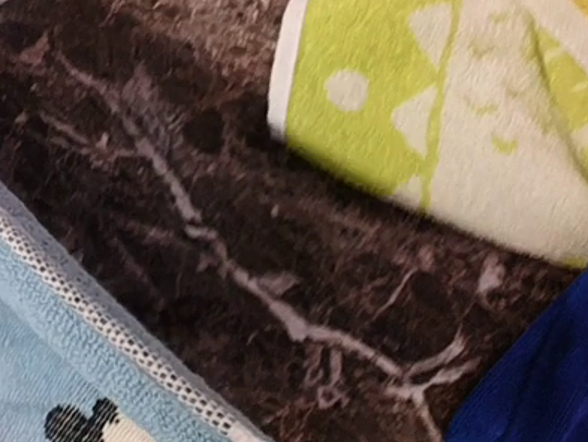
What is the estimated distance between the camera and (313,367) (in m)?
0.17

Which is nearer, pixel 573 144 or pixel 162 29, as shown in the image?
pixel 573 144

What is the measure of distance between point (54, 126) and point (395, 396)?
0.531 feet

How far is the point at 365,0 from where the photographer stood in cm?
15.8

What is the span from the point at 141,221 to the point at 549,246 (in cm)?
14.5

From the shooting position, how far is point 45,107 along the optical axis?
0.18 m

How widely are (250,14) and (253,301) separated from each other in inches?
4.27

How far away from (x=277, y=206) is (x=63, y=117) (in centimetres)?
9.1

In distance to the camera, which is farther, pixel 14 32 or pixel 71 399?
pixel 14 32

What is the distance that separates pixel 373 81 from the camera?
0.17 m

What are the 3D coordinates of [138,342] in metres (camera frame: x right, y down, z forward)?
(-0.032, 0.025, 0.102)

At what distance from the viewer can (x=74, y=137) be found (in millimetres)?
182

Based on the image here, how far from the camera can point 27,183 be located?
0.592 feet

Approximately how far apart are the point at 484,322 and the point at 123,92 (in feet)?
0.52

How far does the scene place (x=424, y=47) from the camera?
16.4 cm

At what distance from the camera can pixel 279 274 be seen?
17.4 cm

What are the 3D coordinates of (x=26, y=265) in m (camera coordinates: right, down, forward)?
(-0.061, 0.010, 0.105)

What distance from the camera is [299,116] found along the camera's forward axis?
0.536 ft

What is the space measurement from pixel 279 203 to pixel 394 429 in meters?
0.09

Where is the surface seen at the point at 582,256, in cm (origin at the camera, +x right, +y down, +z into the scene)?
(10.3, 1.3, 16.4)

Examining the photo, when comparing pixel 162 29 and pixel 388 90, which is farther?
pixel 162 29
